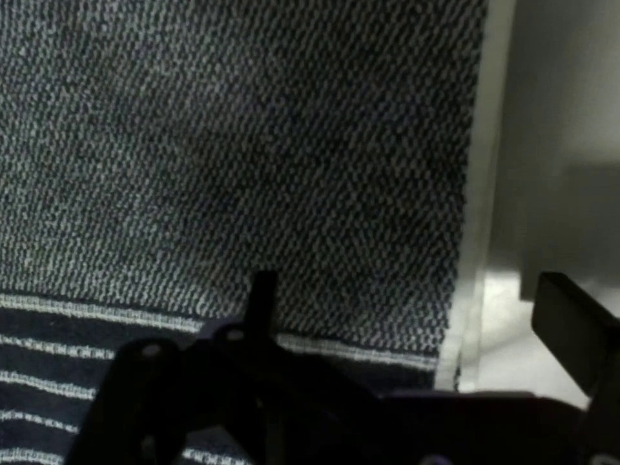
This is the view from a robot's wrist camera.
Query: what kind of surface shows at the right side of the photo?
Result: a plain, pale, smooth surface
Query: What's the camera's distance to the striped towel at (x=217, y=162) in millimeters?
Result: 175 millimetres.
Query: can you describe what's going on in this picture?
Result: a robot gripper's dark fingers poke in along the bottom and right of the view, over a dark speckled cloth that looks like a towel. the cloth has a band of light stripes at the lower left and a pale edge on its right side. beyond that edge is a plain light surface with some shadow on it.
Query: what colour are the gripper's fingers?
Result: they're black.
